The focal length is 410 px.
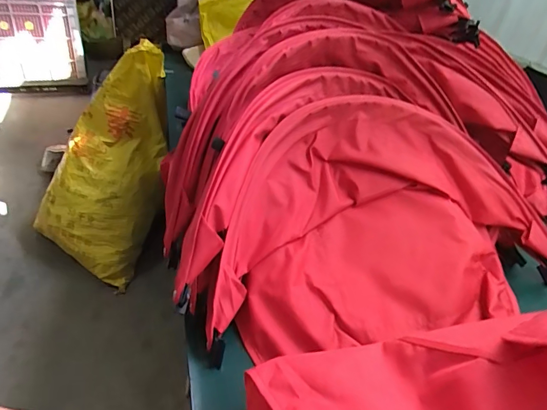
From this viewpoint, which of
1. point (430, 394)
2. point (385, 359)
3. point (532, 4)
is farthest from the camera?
point (532, 4)

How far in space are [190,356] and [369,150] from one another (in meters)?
0.403

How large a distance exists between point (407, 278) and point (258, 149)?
0.906 feet

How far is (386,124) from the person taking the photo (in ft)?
2.219

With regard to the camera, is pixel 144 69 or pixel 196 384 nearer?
pixel 196 384

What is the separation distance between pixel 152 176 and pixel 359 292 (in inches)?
47.07

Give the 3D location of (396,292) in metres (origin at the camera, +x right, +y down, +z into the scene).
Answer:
(0.166, 0.119, 0.548)

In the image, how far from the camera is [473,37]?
88.0 cm

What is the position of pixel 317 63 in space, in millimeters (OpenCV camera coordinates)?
(72, -231, 661)

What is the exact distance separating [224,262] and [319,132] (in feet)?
0.858

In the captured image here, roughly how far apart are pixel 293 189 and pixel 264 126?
4.11 inches

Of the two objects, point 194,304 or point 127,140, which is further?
point 127,140

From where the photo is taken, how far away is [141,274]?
1.579 m

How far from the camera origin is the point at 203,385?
0.489m

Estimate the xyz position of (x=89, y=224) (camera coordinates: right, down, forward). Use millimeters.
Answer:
(-668, 72, 1476)

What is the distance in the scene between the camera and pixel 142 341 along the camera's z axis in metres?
1.391

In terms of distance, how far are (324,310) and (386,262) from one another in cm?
11.4

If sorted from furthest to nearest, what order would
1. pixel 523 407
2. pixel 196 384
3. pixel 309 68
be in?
pixel 309 68 > pixel 196 384 > pixel 523 407

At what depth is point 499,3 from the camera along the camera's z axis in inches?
53.53

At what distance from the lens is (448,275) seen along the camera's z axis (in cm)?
54.6

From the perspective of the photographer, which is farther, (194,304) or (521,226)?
(521,226)

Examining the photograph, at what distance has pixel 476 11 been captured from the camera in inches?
56.60

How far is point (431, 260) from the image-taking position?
1.837 feet
